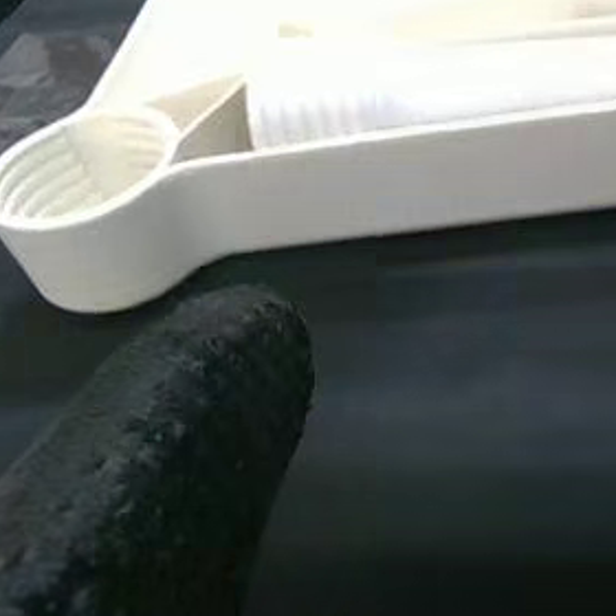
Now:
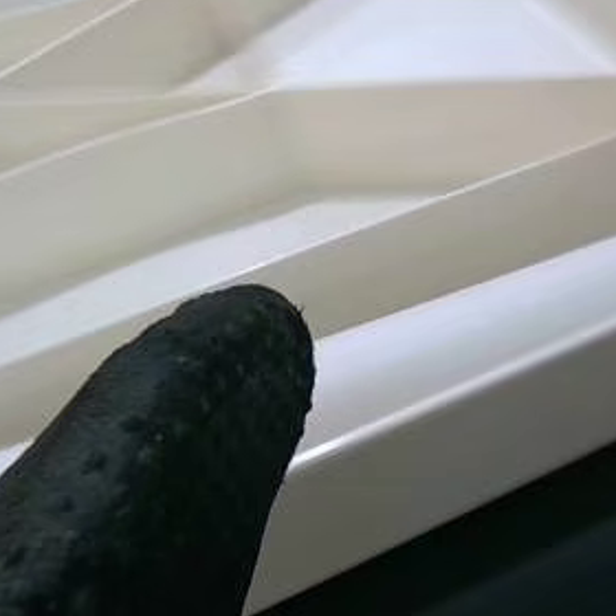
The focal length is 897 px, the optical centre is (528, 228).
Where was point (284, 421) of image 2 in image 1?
on the gripper
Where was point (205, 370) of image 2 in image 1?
on the gripper
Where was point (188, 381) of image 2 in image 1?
on the gripper
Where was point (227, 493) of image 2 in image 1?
on the gripper
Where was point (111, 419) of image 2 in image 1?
on the gripper
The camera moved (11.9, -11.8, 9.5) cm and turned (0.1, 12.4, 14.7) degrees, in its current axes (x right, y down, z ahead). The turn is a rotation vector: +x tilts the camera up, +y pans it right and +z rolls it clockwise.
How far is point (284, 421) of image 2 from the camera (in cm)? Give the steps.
Same point in image 1: it moves with the camera, so can't triangulate
Depth ≈ 9.1 cm
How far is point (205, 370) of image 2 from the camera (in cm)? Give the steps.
Same point in image 1: it moves with the camera, so can't triangulate
Depth ≈ 7.7 cm
